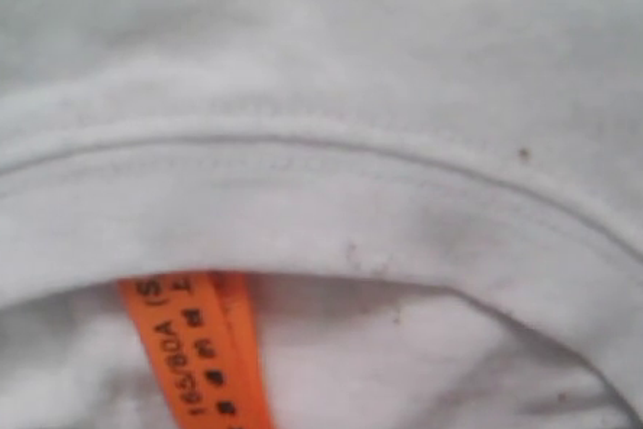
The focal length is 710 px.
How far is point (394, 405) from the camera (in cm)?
10.9
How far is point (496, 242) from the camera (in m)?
0.102
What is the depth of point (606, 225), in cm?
10.2
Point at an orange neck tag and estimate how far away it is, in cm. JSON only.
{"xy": [212, 367], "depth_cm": 10.6}
